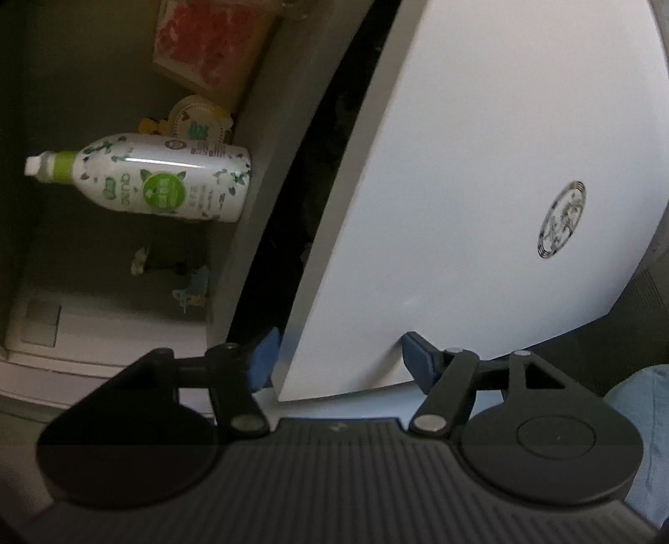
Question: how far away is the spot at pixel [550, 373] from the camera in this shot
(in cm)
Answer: 7.1 cm.

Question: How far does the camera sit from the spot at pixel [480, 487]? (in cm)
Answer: 3.9 cm.

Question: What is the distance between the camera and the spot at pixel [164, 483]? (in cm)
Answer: 3.7 cm.

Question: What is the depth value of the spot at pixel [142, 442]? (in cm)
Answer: 4.5 cm.

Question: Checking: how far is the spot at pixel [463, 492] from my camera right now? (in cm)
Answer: 3.9 cm.

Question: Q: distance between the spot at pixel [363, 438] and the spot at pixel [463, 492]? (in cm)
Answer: 2.3 cm.

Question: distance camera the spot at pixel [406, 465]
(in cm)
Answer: 4.6 cm.

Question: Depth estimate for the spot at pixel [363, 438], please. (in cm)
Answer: 5.5 cm.

